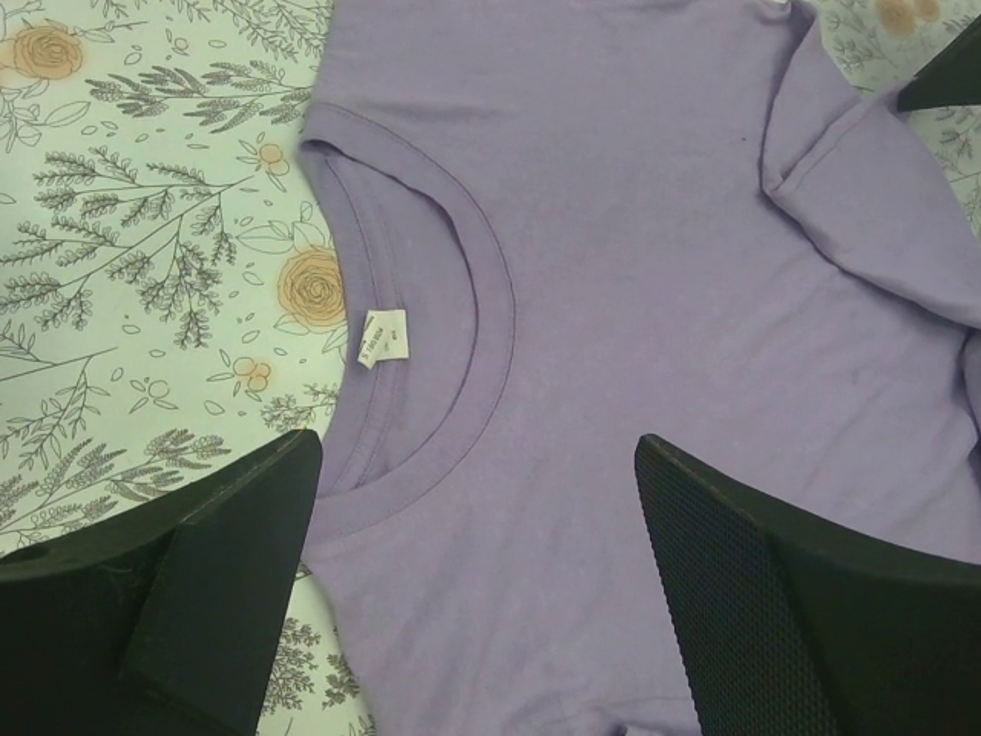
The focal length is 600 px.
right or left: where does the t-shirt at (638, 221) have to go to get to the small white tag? Left.
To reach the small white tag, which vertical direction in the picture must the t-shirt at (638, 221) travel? Down.
